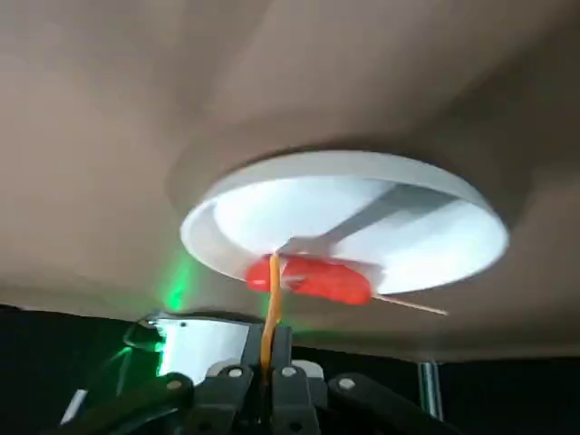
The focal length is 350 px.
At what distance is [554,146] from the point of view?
0.140 m

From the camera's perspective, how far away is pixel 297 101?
12.7 cm

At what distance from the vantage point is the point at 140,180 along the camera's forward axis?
18.6 cm

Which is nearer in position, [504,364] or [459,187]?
[459,187]

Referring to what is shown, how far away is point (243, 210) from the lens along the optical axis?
203mm

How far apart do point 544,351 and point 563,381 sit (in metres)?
0.160

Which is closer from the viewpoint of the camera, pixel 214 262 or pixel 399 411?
pixel 399 411

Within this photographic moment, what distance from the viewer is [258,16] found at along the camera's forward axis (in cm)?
10.0

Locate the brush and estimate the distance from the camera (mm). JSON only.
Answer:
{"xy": [270, 313], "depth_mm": 159}

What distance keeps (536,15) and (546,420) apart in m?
0.895

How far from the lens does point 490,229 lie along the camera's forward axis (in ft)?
0.606

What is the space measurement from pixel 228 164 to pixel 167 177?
37 mm

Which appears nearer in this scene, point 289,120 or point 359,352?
point 289,120

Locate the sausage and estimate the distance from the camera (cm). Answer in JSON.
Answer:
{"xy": [327, 279], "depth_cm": 25.3}

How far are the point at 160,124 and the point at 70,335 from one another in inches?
23.57

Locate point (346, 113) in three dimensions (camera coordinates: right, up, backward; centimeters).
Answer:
(2.1, 4.0, -13.2)

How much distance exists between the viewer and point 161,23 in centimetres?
10.3

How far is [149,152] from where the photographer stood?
0.162 metres

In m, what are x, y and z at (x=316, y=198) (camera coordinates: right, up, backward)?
(0.013, 0.011, -0.182)
